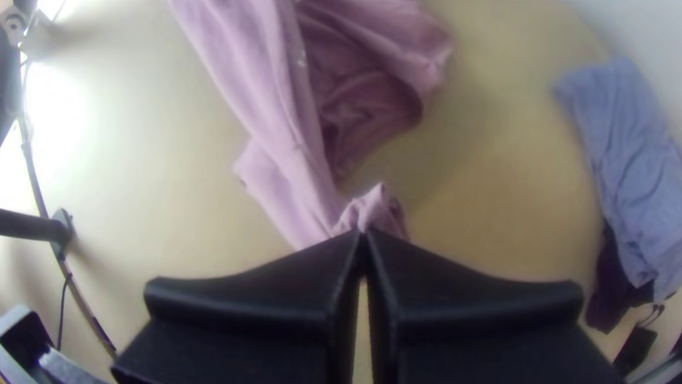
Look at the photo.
camera depth of the spot at [586, 237] (centimetres): 27.4
distance from the spot at [422, 185] to the spot at [416, 182] (centimetres): 0.6
measured distance the spot at [525, 68] to the spot at [602, 140] (centimetres): 12.9
nearest pick (the spot at [602, 140], the spot at [525, 68]): spot at [602, 140]
the spot at [472, 35] depth from viewpoint (centimetres): 30.9
the spot at [422, 185] depth from viewpoint (centimetres): 28.2
